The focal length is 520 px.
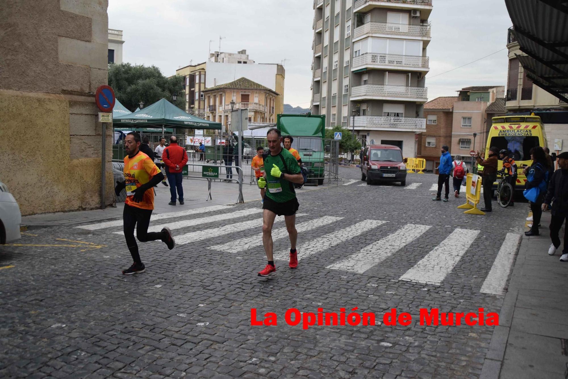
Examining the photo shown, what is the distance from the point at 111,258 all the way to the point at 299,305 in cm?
328

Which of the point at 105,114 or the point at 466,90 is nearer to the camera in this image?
the point at 105,114

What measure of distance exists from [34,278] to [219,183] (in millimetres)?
14969

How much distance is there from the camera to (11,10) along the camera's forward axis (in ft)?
33.9

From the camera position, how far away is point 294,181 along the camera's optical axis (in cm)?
645

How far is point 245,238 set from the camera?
30.2 ft

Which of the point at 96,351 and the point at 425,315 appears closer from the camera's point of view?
the point at 96,351

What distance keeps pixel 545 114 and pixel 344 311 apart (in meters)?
10.9

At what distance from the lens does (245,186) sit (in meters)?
20.2

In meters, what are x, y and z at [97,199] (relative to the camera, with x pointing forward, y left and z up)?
(12.18, 4.37, -0.22)

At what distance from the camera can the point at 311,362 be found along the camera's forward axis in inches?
159

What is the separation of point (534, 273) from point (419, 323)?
286 centimetres

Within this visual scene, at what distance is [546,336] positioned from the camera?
4.60 meters

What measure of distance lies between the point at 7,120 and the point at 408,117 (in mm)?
47042

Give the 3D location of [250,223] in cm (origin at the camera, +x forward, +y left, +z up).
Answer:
(1105, 70, -71)

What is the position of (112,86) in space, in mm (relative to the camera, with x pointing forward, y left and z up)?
(54375, 17946, 10791)

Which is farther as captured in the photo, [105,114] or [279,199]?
[105,114]

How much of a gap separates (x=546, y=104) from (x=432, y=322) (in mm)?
32722

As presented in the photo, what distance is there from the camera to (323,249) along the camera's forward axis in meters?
8.49

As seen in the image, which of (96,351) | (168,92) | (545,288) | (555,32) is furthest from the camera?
(168,92)

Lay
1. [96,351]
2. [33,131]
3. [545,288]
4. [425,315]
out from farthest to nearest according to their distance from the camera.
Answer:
[33,131], [545,288], [425,315], [96,351]

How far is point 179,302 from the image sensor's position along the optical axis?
5465mm

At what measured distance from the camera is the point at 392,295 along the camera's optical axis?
594cm
